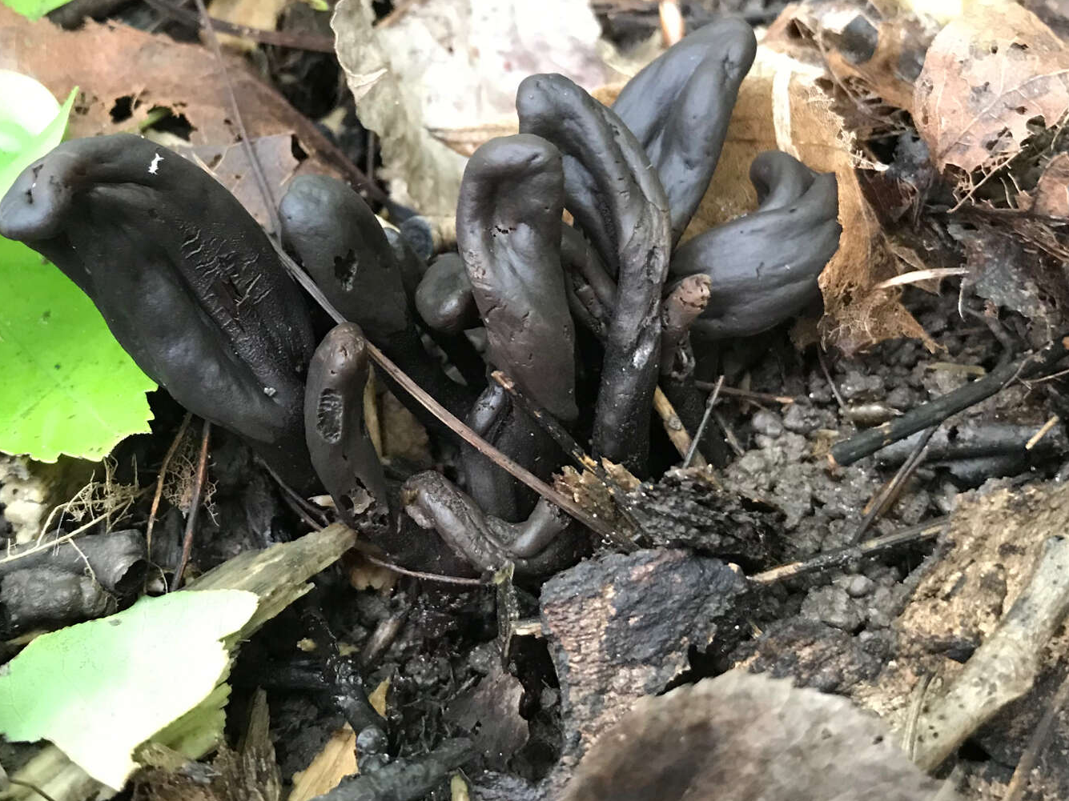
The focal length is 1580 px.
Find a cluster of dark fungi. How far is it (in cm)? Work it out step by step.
Position in the image: (464, 308)
Edge pixels: (111, 327), (835, 244)
Apparent size = √((835 - 111)² + (327 - 244)²) = 729 px
True size ≈ 8.2 cm
Distance from the camera = focal length · true size / apparent size = 1580 · 8.2 / 729 = 17.8 cm
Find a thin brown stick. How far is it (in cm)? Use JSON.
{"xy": [371, 350], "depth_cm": 18.0}
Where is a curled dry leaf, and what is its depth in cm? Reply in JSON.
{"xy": [132, 76], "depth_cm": 22.0}
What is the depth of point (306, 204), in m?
0.170
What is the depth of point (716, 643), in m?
0.169
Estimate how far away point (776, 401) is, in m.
0.197
